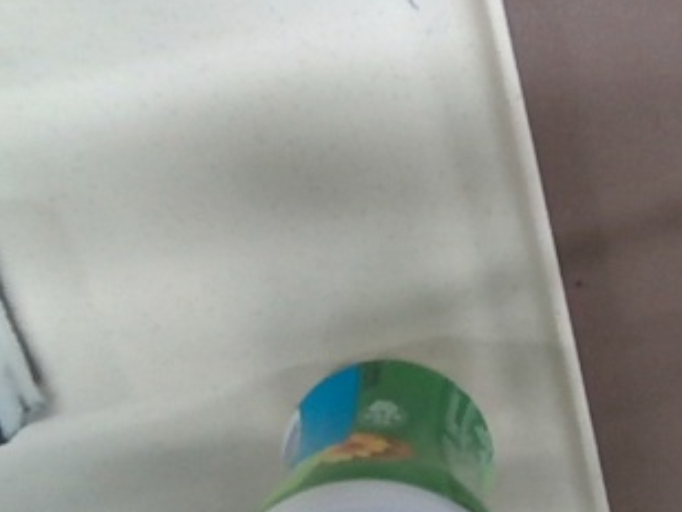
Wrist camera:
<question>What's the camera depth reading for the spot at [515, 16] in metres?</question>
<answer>0.192</answer>
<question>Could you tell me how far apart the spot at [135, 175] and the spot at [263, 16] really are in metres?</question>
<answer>0.048</answer>
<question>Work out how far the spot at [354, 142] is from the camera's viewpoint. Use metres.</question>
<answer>0.201</answer>
